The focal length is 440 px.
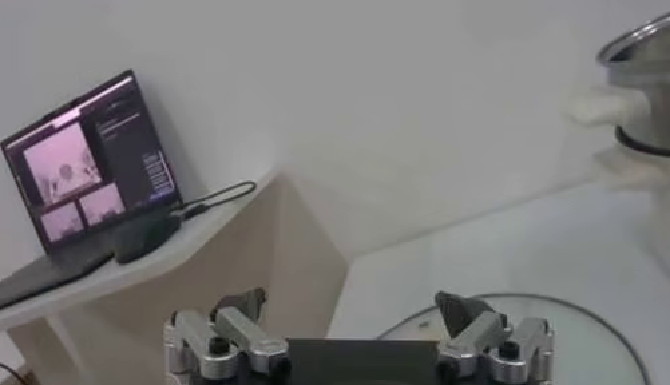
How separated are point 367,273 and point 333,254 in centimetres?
11.0

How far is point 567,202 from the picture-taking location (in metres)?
0.64

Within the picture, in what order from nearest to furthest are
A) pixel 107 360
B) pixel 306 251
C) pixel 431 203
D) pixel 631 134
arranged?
pixel 631 134 → pixel 431 203 → pixel 306 251 → pixel 107 360

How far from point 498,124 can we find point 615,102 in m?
0.34

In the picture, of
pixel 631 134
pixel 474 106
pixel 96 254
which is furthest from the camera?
pixel 474 106

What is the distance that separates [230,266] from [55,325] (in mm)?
501

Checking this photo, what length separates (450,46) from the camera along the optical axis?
65.4 centimetres

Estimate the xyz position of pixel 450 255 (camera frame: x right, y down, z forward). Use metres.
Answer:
(0.169, 0.093, 0.646)

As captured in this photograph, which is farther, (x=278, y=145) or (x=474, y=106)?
(x=278, y=145)

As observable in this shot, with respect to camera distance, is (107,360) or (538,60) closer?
(538,60)

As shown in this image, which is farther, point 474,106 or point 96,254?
point 474,106

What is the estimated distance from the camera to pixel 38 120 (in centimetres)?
84.5

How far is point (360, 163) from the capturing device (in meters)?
0.74

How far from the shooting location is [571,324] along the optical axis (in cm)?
42.4

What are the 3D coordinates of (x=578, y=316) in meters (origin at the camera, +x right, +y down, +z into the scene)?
(0.239, 0.121, 0.429)

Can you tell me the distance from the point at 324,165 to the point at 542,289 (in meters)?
0.40

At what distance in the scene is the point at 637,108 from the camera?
0.33m

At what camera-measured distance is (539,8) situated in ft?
2.01

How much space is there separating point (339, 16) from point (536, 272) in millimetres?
462

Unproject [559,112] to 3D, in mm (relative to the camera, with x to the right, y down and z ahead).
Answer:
(333, -118, 647)

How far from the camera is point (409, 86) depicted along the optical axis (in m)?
0.69

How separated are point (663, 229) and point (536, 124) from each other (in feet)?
0.99

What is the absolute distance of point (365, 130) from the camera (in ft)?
2.37
